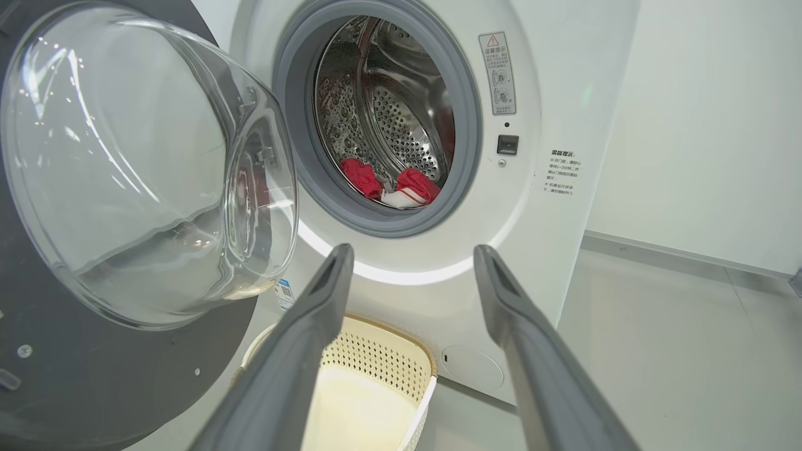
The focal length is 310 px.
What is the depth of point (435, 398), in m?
0.54
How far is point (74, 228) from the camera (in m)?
0.17
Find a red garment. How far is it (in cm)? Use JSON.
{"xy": [358, 171], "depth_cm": 54.7}
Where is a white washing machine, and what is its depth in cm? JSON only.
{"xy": [510, 204], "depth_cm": 35.3}
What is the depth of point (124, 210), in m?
0.19
